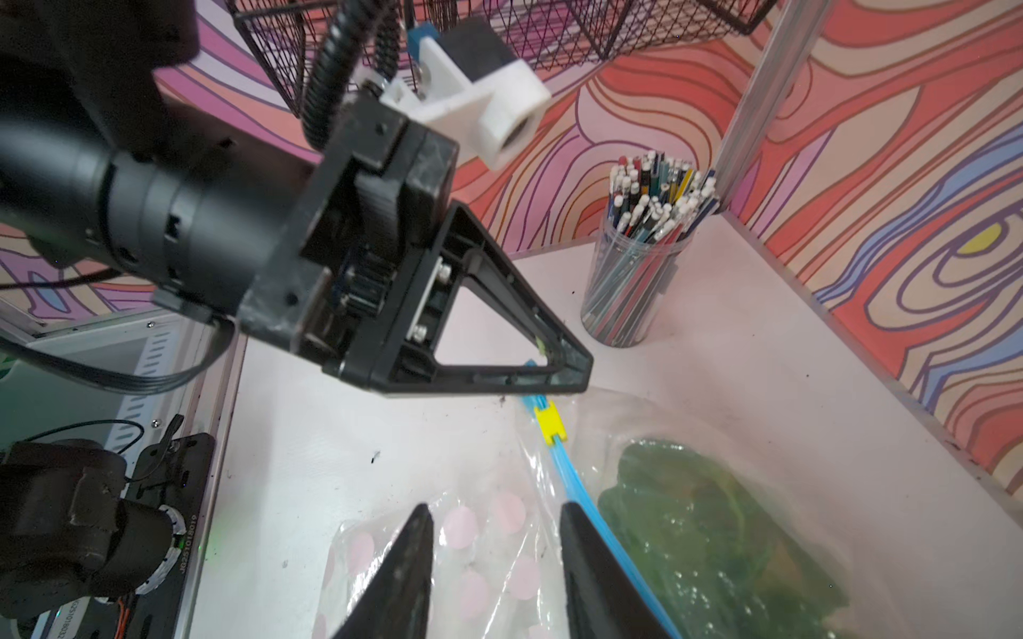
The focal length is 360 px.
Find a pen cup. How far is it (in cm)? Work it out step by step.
Position in the image: (634, 267)
Edge pixels: (589, 276), (663, 294)
Span in the image = √((663 - 589)² + (294 - 276)²) = 76 px
Real span ≈ 7.8 cm
Distance from the camera = focal length · real span / span in the image = 360 · 7.8 / 76 = 36.9 cm
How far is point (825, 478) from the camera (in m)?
0.336
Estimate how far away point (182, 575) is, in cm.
30.6
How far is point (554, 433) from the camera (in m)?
0.135
